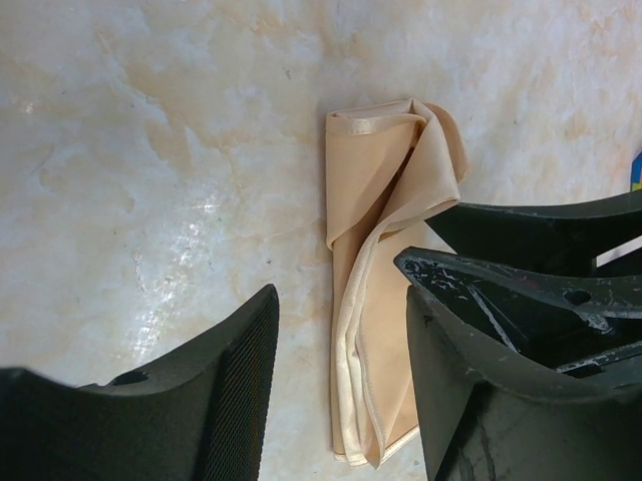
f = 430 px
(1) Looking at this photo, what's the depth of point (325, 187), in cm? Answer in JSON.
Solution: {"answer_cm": 25.2}
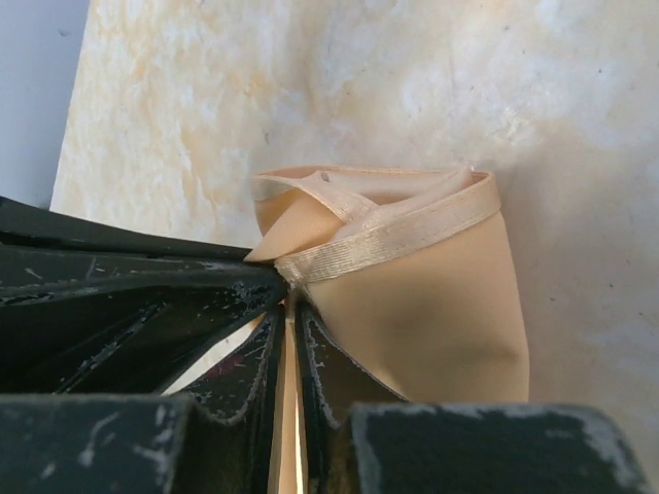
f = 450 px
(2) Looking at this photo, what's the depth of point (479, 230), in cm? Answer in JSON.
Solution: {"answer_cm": 10.9}
